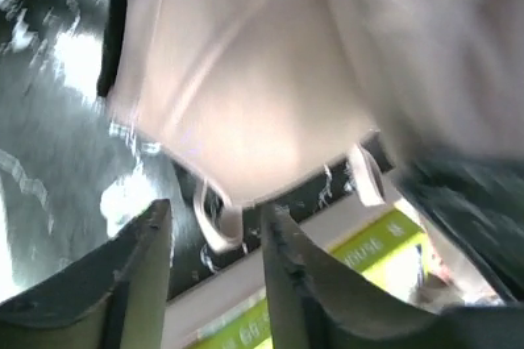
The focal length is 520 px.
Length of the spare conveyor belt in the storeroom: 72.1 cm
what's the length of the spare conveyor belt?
The spare conveyor belt is 72.1 cm long.
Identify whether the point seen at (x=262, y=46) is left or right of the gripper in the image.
right
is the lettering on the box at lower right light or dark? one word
Light
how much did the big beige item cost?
Can't tell from the photo.
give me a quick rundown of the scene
A blurry wrist-cam view with two dark gripper fingers at the bottom edge, pointing toward a large beige item with small pale loops or tabs at its edge. It's over a dark, shiny surface with bright reflections. At lower right there's a green printed box, and a blurry grey and dark shape fills the upper right.
